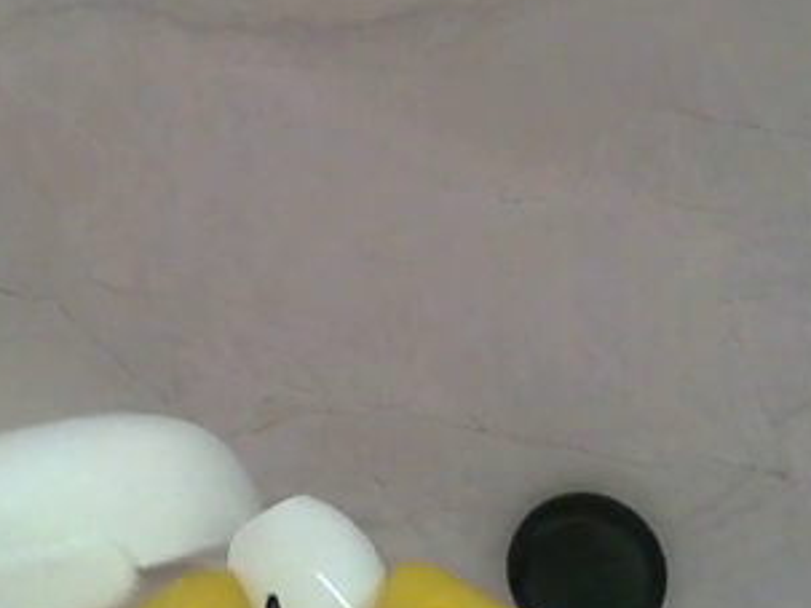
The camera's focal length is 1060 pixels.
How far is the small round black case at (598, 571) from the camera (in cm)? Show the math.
Actual size ~ 4.8 cm
Edges: (518, 531), (662, 603)
Apparent size = sqrt((662 - 518)**2 + (603 - 531)**2) = 161 px
Depth = focal length * actual size / apparent size = 1060 * 4.8 / 161 = 31.6 cm
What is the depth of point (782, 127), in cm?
35.3
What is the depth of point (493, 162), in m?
0.373
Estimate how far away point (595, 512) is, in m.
0.333
